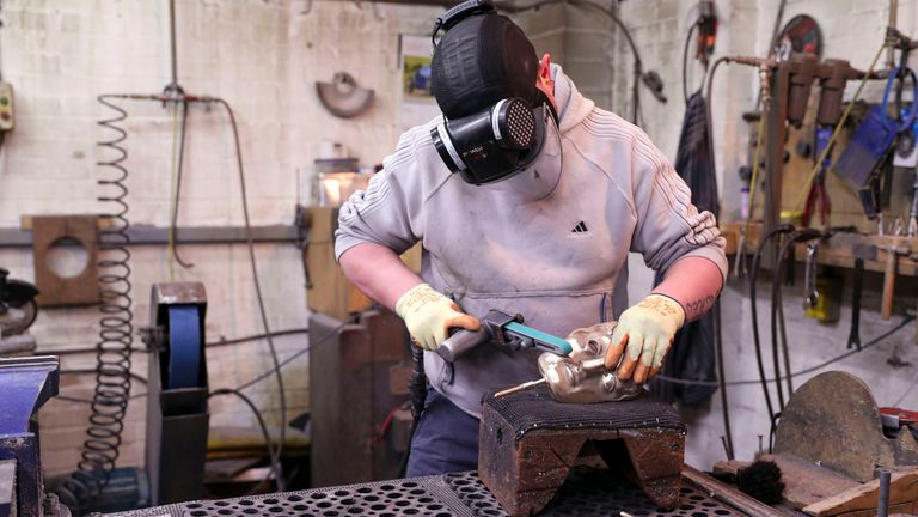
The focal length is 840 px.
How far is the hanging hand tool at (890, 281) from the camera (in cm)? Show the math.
Opposite edges: (884, 244), (887, 320)
True size across the view: about 24.1 cm
Size in pixels = sqrt((887 - 884)^2 + (320 - 244)^2) = 76 px
Distance from the camera = focal length * true size / size in pixels = 840 * 24.1 / 76 = 266.4 cm
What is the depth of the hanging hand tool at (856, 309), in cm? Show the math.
Opposite edges: (861, 258), (853, 348)
True size across the view: about 32.1 cm
Size in pixels = sqrt((861 - 853)^2 + (348 - 258)^2) = 90 px
Distance from the camera = focal length * true size / size in pixels = 840 * 32.1 / 90 = 299.6 cm
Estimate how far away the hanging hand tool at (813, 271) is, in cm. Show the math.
Opposite edges: (814, 243), (812, 308)
True size across the view: about 22.8 cm
Size in pixels = sqrt((814 - 812)^2 + (308 - 243)^2) = 65 px
Distance from the camera = focal length * true size / size in pixels = 840 * 22.8 / 65 = 294.6 cm
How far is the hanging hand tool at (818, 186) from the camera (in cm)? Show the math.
Opposite edges: (827, 126), (819, 225)
True size across the view: about 38.6 cm
Size in pixels = sqrt((827 - 819)^2 + (225 - 126)^2) = 99 px
Distance from the camera = focal length * true size / size in pixels = 840 * 38.6 / 99 = 327.5 cm
